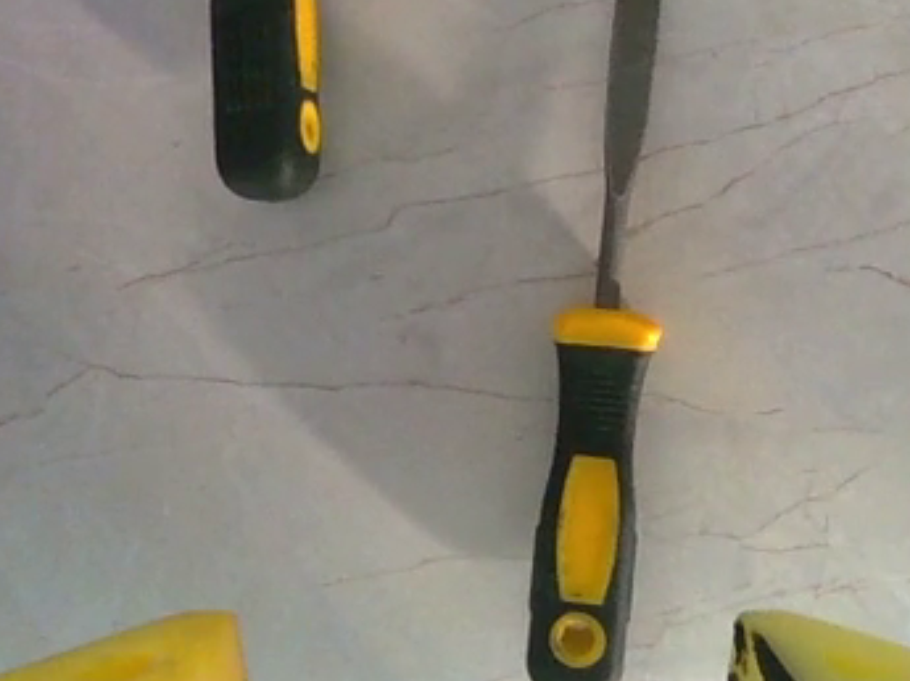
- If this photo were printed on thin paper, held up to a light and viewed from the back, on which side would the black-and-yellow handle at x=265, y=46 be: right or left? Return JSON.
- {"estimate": "right"}
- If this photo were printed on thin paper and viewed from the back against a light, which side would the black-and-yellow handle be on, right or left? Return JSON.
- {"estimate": "right"}
